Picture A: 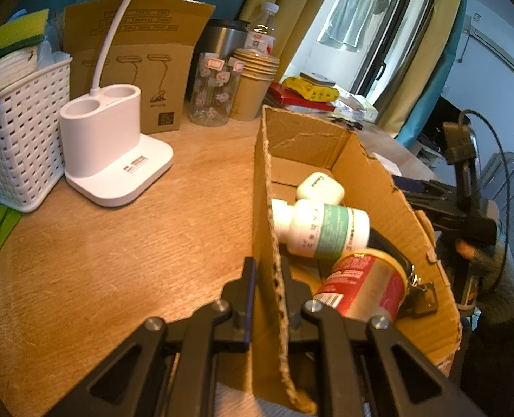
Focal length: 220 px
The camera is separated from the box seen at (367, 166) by 20.8 centimeters.
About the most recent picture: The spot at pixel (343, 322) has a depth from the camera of 6.6 centimeters.
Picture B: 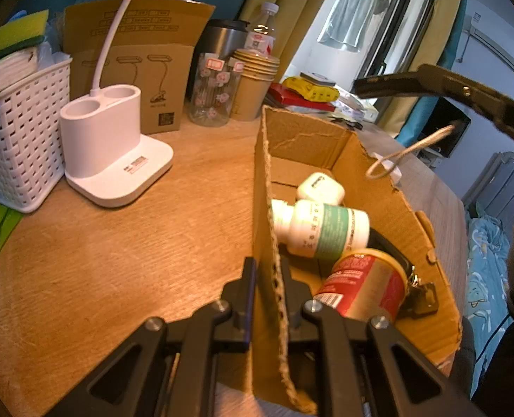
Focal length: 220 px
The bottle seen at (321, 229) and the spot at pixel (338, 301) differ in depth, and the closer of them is the spot at pixel (338, 301).
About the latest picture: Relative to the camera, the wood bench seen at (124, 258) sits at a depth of 12.8 centimeters.
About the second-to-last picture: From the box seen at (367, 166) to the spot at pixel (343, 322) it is 18.8 centimeters.
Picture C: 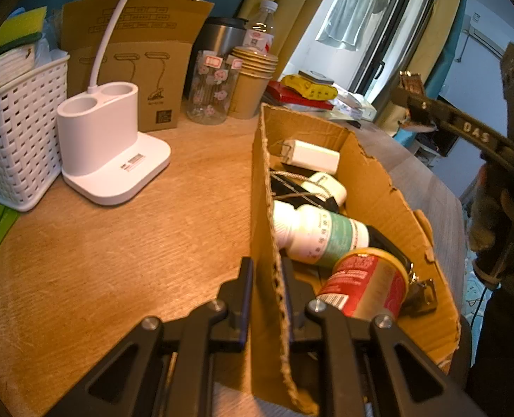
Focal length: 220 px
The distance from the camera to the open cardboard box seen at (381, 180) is 18.4 centimeters.
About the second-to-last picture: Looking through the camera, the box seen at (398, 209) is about 15.7 centimeters away.
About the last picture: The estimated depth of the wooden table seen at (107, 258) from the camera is 12.1 centimeters.
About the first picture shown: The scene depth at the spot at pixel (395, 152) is 48.8 centimeters.
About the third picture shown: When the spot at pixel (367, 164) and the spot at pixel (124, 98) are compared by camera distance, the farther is the spot at pixel (367, 164).
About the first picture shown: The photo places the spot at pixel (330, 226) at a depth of 13.7 centimeters.
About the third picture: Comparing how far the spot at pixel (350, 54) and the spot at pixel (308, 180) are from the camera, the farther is the spot at pixel (350, 54).
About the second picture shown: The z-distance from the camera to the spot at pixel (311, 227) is 13.8 centimeters.
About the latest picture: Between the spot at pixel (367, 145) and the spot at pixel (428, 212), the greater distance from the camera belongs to the spot at pixel (367, 145).
